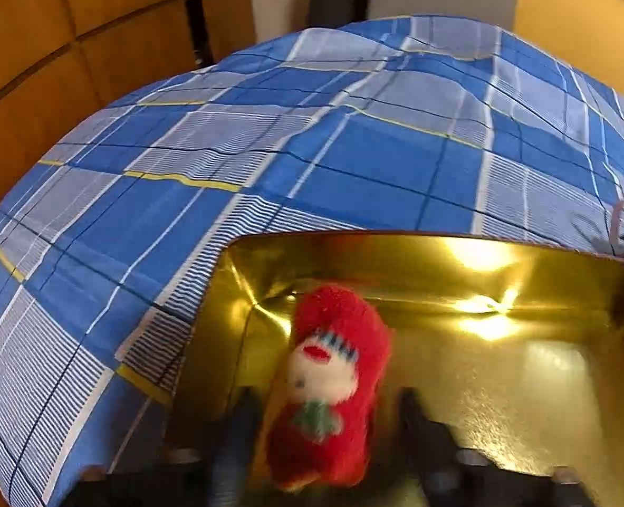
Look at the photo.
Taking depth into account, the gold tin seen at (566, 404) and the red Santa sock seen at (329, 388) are 143 millimeters apart.
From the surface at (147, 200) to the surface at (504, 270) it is 276 millimeters.
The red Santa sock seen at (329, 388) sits 91 millimeters from the camera.
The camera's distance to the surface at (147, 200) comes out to 262 millimeters.
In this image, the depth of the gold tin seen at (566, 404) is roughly 122 millimeters.
